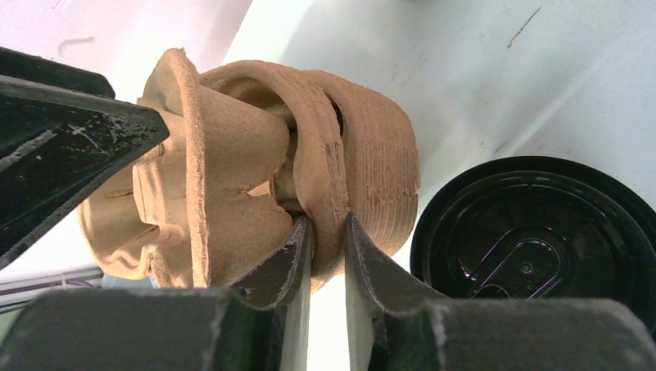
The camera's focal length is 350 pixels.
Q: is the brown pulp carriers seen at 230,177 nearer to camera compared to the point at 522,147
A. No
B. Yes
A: B.
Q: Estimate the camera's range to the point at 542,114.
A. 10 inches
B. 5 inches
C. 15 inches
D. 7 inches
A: D.
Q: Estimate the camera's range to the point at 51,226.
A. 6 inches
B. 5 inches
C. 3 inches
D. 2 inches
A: B.
